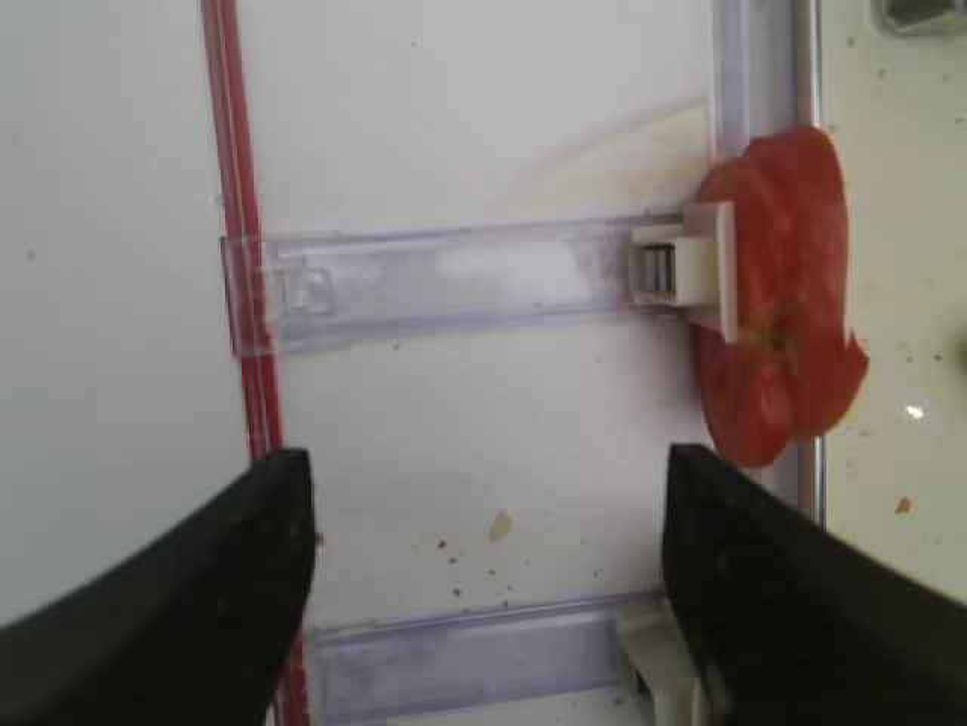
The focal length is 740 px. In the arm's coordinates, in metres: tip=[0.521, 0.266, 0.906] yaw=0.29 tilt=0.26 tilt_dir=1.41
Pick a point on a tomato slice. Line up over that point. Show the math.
Tomato slice: at (783, 384)
Going straight down, the gripper lands at: (439, 353)
Gap right in the picture: about 0.095 m
Gap up in the picture: about -0.001 m
Picture right, in the arm's axes = (cos(yaw), sin(yaw)) = (cos(0.29), sin(0.29)) = (0.958, 0.286)
Picture up, in the arm's axes = (-sin(yaw), cos(yaw)) = (-0.286, 0.958)
Move = gap right * picture right + gap up * picture up = 0.095 * (0.958, 0.286) + (-0.001) * (-0.286, 0.958) = (0.091, 0.026) m
New position = tip + move = (0.521, 0.266) + (0.091, 0.026) = (0.612, 0.292) m
Length of the move = sqrt(0.091^2 + 0.026^2) = 0.095 m
Lined up already (within 0.02 m)? 0.095 >= 0.02, so no
